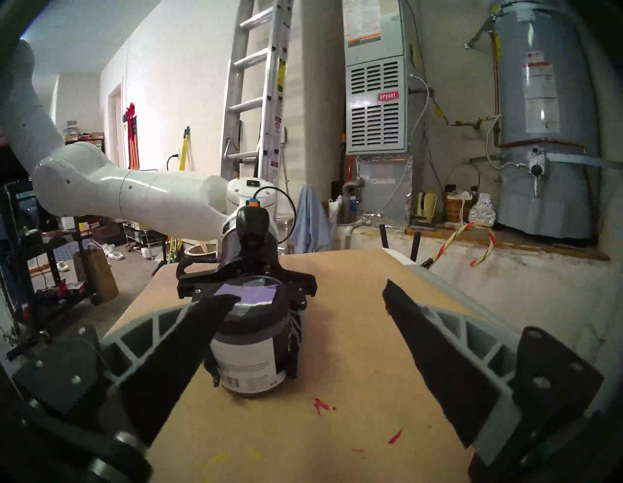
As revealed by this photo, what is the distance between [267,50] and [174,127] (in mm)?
1652

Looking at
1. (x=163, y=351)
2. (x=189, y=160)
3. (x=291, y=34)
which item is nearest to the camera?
(x=163, y=351)

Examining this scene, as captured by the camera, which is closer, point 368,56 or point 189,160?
point 368,56

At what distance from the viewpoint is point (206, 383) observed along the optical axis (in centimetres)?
19.7

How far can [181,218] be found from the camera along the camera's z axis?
322 mm

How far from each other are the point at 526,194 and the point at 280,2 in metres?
1.76

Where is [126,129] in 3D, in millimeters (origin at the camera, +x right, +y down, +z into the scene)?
(-2620, -1539, 2998)

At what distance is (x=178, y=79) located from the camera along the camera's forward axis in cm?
216.9

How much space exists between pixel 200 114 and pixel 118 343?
2542mm

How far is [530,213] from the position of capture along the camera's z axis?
1029 mm

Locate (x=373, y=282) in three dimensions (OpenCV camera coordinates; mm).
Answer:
(106, 75, 378)

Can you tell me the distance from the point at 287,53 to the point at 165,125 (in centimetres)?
187.9

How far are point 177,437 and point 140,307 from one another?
22.2 centimetres

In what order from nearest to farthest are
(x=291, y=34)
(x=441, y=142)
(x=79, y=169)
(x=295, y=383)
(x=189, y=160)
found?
(x=295, y=383) < (x=79, y=169) < (x=291, y=34) < (x=441, y=142) < (x=189, y=160)

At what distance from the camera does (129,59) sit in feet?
8.75

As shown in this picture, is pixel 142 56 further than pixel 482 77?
Yes

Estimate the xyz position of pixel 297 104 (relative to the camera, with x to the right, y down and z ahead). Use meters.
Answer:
(-0.067, -0.856, 1.480)

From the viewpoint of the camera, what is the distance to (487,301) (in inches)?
44.31

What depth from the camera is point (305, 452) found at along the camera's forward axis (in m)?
0.14

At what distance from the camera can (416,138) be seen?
1404 millimetres

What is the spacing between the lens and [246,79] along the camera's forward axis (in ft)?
5.21

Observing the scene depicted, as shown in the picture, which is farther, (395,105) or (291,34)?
(291,34)

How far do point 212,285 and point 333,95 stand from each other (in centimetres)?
186.8
